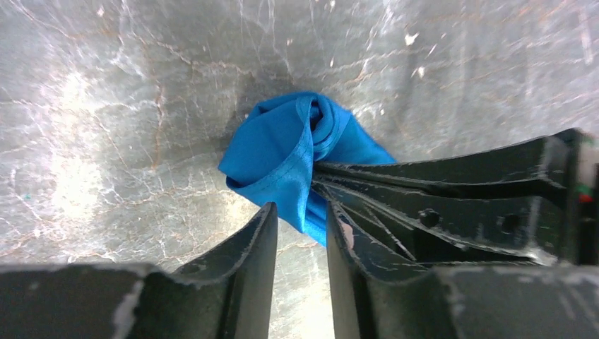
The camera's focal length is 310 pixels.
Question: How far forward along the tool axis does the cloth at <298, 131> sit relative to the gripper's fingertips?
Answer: 0.030 m

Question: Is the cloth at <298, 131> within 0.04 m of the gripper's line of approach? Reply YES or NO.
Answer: YES

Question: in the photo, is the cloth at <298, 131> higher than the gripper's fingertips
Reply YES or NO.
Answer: YES

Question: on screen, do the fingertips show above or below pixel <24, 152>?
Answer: below

